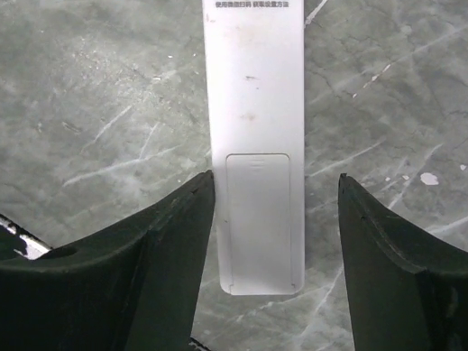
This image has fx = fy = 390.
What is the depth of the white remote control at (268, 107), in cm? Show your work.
True size ≈ 3.4 cm
Edge pixels: (209, 107), (303, 107)
Apparent size = 303 - 209 = 94 px
Depth = focal length * true size / apparent size = 390 * 3.4 / 94 = 14.1 cm
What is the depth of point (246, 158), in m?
0.147
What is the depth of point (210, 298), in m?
0.186
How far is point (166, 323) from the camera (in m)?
0.092
